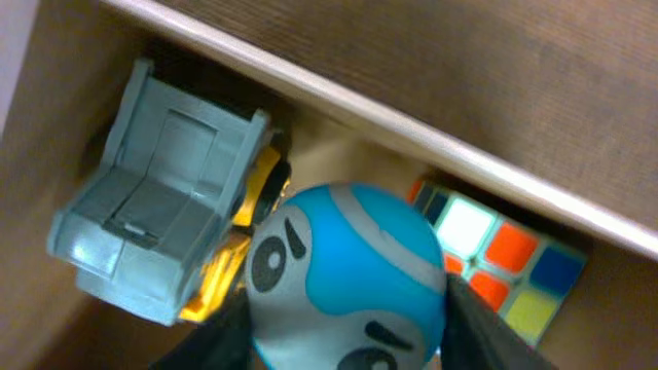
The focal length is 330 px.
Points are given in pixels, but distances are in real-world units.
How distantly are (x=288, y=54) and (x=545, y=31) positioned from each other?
5.07 inches

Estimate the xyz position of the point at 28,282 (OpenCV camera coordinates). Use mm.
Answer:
(-106, 35, 118)

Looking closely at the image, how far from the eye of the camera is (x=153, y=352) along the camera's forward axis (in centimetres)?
18.9

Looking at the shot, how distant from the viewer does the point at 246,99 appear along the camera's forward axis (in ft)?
0.560

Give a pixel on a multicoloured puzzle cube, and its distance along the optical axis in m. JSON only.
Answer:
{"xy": [504, 258], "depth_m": 0.120}

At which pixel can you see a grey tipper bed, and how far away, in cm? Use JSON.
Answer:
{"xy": [166, 236], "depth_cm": 10.6}

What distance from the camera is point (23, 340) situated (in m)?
0.132

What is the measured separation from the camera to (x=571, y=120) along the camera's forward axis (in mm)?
169

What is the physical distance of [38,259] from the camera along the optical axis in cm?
11.7

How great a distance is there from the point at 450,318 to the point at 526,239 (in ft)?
0.191

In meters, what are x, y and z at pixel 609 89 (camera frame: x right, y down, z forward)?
(0.143, -0.047, 0.167)

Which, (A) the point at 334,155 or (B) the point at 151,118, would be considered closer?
(B) the point at 151,118

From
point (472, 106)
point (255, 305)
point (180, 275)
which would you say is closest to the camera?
point (255, 305)

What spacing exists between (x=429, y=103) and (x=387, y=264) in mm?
116

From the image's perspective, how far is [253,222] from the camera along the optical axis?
0.146 meters

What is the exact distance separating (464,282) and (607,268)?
0.065m

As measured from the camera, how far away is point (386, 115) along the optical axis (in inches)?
2.96

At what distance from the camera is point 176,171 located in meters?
0.112

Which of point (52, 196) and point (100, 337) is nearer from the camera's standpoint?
point (52, 196)
